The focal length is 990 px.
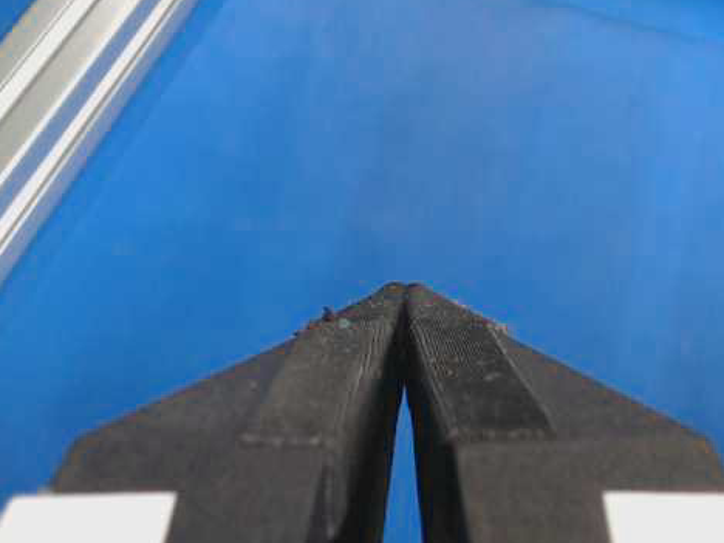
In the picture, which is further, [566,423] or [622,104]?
[622,104]

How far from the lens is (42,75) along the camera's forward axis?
0.295 m

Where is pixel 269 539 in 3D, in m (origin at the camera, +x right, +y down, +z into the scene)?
(-0.006, 0.018, 0.066)

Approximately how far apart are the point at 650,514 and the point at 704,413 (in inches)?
8.11

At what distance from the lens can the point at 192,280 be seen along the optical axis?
28.0 centimetres

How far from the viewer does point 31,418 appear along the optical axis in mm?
254

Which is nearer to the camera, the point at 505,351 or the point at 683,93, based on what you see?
the point at 505,351

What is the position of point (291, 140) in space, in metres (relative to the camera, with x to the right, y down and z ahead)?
(-0.022, -0.042, 0.312)

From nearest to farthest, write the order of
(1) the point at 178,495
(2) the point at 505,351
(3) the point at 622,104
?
(1) the point at 178,495
(2) the point at 505,351
(3) the point at 622,104

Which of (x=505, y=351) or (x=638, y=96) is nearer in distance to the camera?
(x=505, y=351)

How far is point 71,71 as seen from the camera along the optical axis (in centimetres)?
29.4

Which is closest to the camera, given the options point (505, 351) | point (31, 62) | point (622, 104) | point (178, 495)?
point (178, 495)

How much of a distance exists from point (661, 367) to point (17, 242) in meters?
0.184

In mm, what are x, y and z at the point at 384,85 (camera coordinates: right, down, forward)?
(7, -62, 327)

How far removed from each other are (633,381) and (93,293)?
0.494 ft

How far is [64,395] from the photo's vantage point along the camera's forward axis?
0.258 metres

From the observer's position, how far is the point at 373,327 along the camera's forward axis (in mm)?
125

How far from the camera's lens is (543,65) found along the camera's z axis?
335 millimetres

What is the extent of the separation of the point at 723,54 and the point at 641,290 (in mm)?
111

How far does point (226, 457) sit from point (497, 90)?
0.883 ft

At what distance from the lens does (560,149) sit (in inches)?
12.31

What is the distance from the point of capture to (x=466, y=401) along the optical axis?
9.0cm

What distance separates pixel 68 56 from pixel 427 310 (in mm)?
204
